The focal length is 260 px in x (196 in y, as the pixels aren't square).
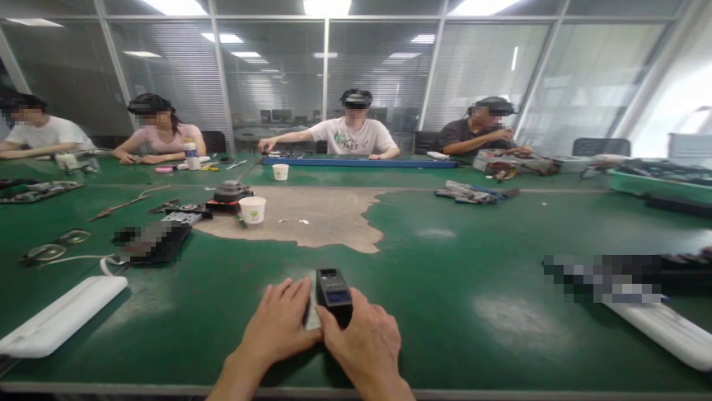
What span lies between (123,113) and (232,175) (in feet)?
14.93

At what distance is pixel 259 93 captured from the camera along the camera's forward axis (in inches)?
281.25

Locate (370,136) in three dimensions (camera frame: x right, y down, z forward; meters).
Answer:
(0.097, -0.625, 1.890)

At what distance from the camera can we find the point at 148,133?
1.62 m

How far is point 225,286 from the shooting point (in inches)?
17.93

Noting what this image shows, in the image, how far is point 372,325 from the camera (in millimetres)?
348

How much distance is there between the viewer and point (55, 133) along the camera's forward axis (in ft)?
5.82

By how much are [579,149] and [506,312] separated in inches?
118.12

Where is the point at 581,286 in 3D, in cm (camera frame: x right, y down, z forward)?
(45.1, 22.8, 62.5)

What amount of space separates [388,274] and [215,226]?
0.48 meters

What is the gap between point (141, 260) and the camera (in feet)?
1.61

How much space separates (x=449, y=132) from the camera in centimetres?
210.8

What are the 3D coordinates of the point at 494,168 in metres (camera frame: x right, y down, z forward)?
(0.709, -0.229, 1.455)

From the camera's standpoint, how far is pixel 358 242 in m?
0.67

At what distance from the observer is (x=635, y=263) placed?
0.65 meters
